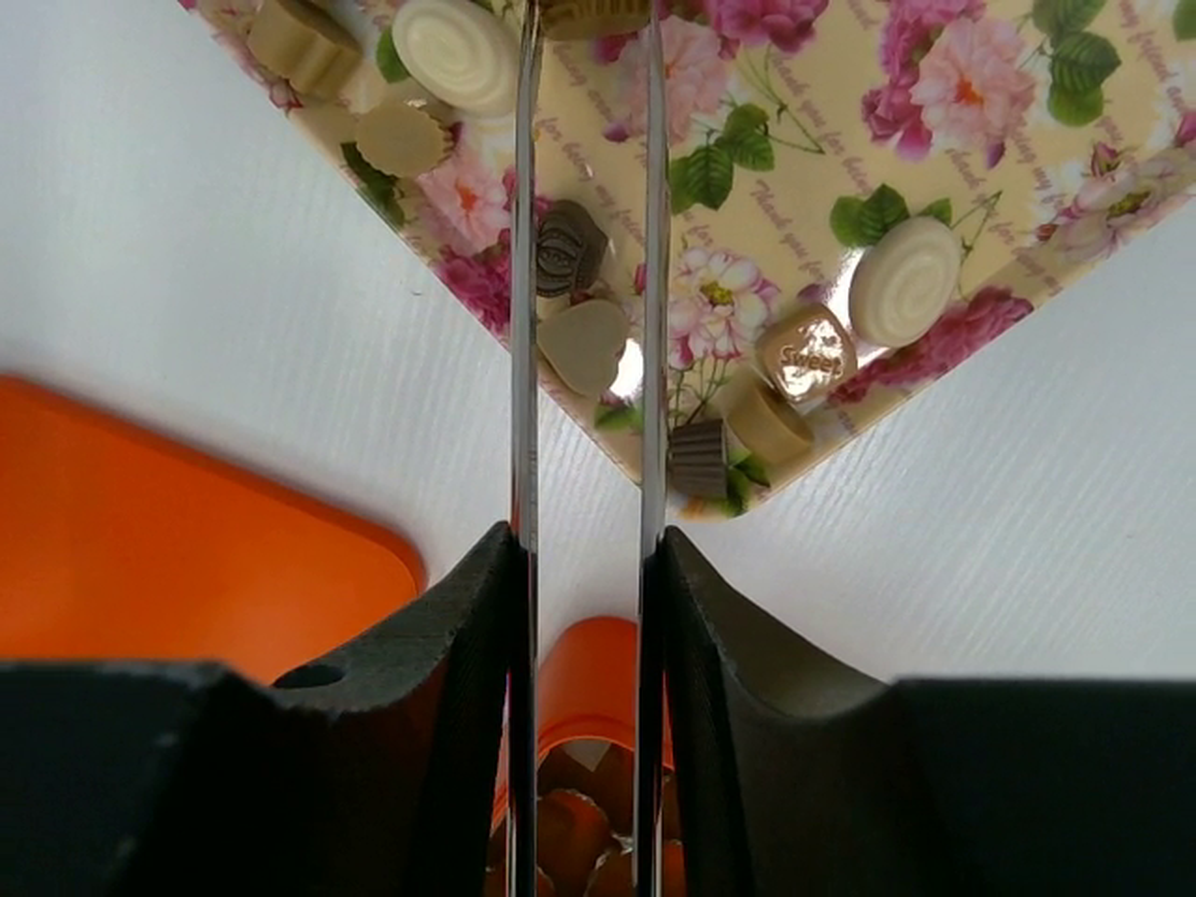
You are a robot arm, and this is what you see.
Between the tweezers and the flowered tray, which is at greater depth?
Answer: The flowered tray
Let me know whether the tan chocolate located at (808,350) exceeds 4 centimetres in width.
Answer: No
